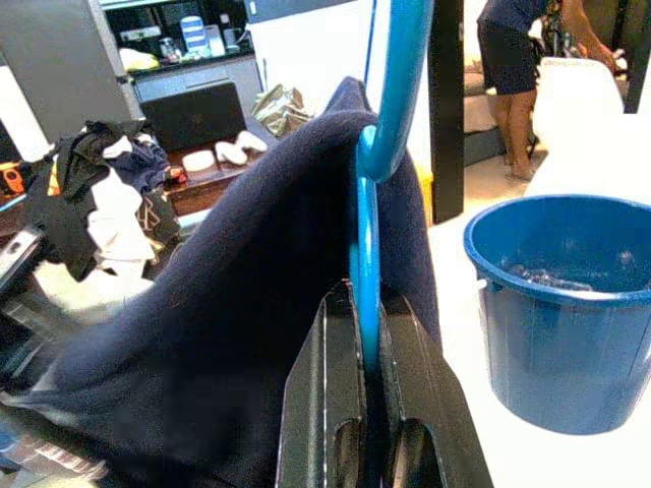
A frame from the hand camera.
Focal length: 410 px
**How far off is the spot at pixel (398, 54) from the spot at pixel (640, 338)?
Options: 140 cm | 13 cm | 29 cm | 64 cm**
64 cm

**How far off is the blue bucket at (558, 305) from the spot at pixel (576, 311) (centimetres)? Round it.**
2 cm.

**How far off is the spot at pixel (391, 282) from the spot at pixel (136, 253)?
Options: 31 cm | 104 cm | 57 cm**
104 cm

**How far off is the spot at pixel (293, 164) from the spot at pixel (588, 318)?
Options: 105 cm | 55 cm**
55 cm

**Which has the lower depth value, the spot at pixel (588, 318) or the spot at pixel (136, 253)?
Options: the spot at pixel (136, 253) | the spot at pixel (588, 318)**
the spot at pixel (588, 318)

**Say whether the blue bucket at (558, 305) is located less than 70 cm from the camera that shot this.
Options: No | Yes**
Yes

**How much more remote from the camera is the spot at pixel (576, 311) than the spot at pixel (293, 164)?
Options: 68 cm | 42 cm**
42 cm

